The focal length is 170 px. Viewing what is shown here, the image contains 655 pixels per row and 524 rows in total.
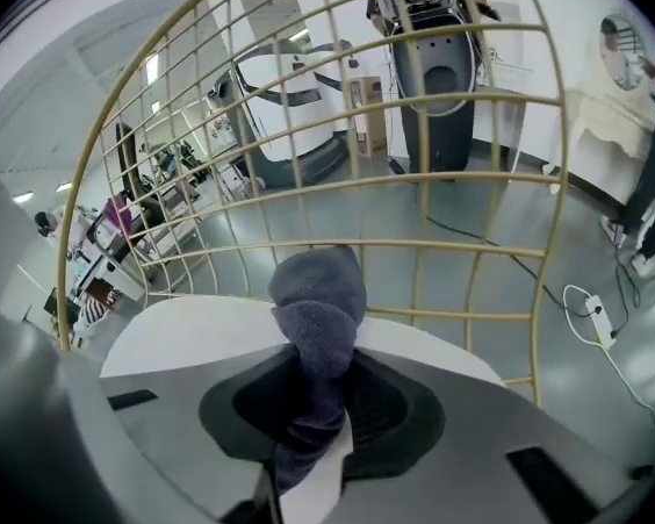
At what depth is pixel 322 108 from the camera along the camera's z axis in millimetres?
1126

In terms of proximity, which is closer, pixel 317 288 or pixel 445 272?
pixel 317 288

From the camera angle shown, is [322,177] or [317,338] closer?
[317,338]

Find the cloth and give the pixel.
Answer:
(315, 316)

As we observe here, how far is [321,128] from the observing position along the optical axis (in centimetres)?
116.8

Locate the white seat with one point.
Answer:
[184, 324]

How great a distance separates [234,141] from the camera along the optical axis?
4.942ft

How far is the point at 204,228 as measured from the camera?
1.397 meters

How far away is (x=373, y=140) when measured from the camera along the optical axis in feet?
4.255

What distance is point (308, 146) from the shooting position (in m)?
1.133

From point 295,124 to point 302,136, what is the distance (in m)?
0.096

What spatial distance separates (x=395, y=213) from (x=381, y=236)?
0.192m

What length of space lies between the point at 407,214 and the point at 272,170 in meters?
1.084

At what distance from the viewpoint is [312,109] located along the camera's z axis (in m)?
1.035

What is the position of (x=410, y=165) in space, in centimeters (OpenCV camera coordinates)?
(55.3, -63.9, 101.7)

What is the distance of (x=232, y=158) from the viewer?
1.632 metres

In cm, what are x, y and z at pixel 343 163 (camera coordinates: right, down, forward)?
(14.1, -87.9, 143.7)

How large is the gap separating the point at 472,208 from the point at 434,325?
2.223 feet

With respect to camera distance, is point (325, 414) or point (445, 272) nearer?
point (325, 414)
